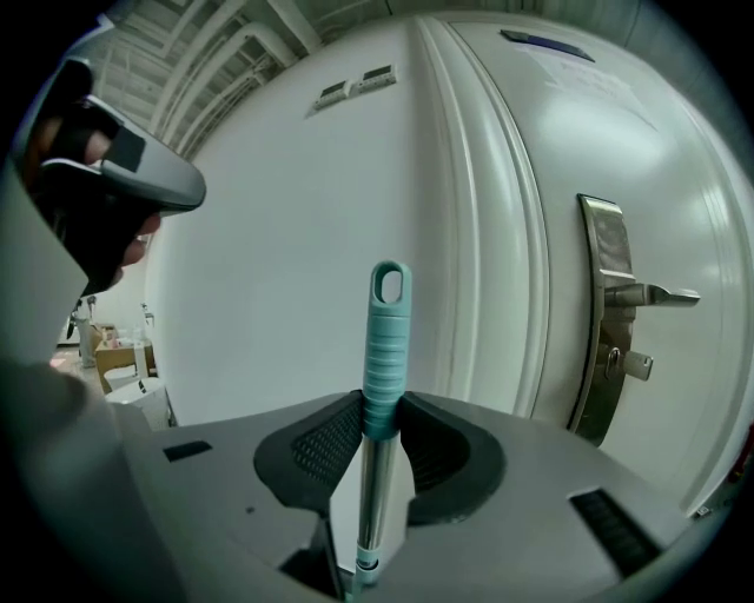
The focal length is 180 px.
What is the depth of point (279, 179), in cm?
30.0
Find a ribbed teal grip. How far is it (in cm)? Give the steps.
Position in the image: (389, 323)
Edge pixels: (366, 349), (408, 352)
Size in the image = √((408 − 366)² + (352 − 349)²) = 42 px
Physical size ≈ 2.3 cm
Distance = focal length × physical size / size in the image = 180 × 2.3 / 42 = 9.9 cm
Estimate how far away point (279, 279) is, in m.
0.278
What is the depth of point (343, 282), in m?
0.232
